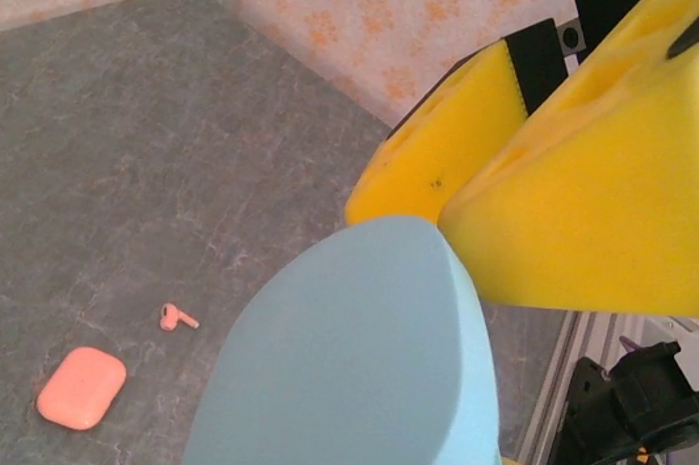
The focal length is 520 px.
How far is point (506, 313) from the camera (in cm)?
61.8
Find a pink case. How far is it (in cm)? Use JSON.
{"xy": [80, 388], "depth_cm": 37.1}
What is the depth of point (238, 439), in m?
0.063
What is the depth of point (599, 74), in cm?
7.4
